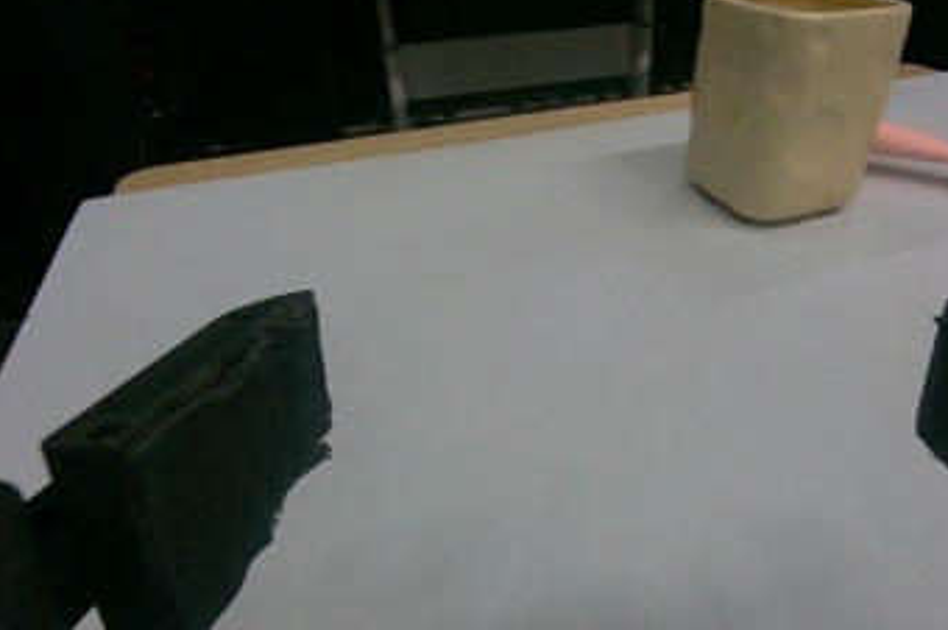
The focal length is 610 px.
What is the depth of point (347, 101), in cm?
163.2
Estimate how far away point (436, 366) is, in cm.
24.4
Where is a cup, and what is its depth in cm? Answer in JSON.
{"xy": [801, 40], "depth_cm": 27.6}
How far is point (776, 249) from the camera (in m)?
0.320
